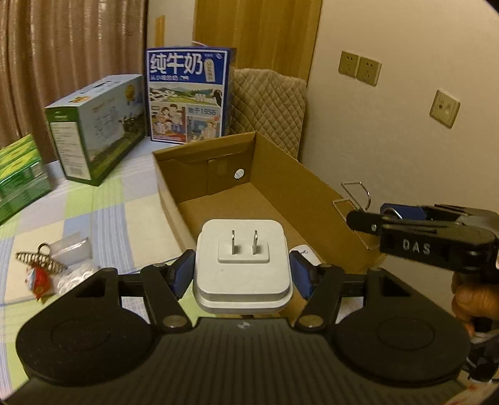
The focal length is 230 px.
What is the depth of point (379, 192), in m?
0.730
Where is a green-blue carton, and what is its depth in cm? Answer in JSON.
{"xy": [97, 128], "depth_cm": 41.8}
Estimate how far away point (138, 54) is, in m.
1.066
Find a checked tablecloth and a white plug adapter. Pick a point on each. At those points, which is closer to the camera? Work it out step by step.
Checked tablecloth: at (103, 212), depth ≈ 41.0 cm
White plug adapter: at (243, 268), depth ≈ 12.2 cm
Compare the depths: 12.2 < 41.0
Closer to the camera: white plug adapter
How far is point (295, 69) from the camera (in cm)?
77.6
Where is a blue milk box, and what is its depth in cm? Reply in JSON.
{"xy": [187, 97], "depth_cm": 54.0}
